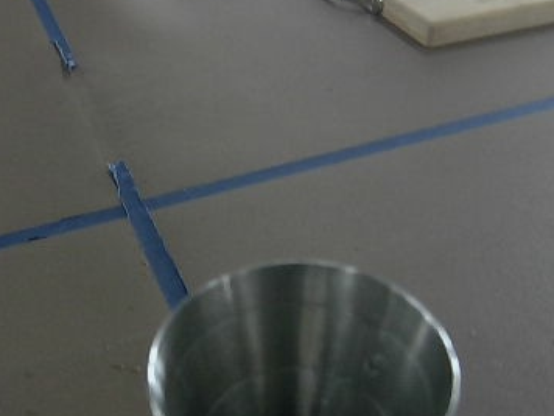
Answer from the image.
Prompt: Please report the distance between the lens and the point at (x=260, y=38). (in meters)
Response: approximately 0.484 meters

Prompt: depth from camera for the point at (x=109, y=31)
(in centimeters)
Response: approximately 49.5 centimeters

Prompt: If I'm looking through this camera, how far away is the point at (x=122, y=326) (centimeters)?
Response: approximately 27.7 centimeters

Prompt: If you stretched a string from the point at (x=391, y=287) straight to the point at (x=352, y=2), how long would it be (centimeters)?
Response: approximately 39.1 centimeters

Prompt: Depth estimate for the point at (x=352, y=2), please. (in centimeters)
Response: approximately 51.9 centimeters

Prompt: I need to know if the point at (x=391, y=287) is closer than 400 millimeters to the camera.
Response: yes

